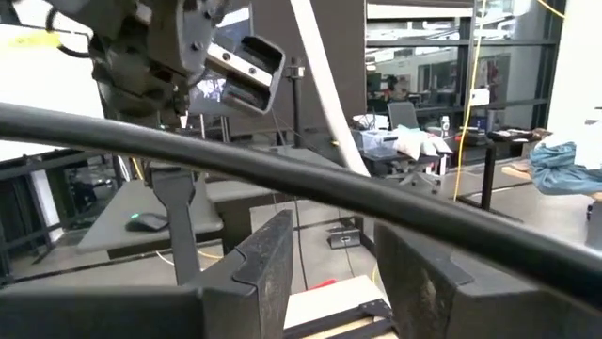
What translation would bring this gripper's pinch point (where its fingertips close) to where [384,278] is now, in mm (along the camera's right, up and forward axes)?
(13, -15, -15)

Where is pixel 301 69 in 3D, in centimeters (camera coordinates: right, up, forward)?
(-2.3, 42.3, 127.4)

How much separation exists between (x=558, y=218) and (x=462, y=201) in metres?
0.802

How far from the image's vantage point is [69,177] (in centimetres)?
276.8

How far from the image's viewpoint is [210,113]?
1.133 metres

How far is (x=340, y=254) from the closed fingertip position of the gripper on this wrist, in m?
2.350

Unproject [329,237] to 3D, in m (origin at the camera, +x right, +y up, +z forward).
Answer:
(0.187, -0.556, 2.517)

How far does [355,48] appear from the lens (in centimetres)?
321.1

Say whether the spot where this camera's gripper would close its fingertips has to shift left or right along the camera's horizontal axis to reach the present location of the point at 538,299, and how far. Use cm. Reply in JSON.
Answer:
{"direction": "right", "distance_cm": 2.0}

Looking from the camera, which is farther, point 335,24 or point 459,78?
point 459,78

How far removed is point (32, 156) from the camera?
2254mm

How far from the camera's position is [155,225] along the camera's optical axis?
2.652 ft

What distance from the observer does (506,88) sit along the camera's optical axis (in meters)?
3.965

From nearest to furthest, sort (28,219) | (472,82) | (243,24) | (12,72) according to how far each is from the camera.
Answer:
1. (243,24)
2. (12,72)
3. (28,219)
4. (472,82)

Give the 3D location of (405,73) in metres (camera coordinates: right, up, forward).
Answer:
(1.191, 1.161, 3.661)

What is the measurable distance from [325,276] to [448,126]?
64.98 inches

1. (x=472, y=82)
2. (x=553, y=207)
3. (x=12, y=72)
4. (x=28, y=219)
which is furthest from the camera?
(x=472, y=82)

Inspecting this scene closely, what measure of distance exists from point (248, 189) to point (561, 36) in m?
4.840

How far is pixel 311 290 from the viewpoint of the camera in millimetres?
760

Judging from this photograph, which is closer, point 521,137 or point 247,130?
point 521,137

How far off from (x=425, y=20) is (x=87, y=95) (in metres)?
3.597

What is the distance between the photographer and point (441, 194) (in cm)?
340.7

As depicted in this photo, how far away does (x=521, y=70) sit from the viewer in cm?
396.7

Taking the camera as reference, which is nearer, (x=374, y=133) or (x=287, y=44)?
(x=374, y=133)

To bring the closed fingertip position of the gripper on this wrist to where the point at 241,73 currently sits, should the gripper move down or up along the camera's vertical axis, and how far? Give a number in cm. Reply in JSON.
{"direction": "up", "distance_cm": 8.7}

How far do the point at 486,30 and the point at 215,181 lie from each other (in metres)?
4.133

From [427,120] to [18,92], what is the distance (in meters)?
3.859
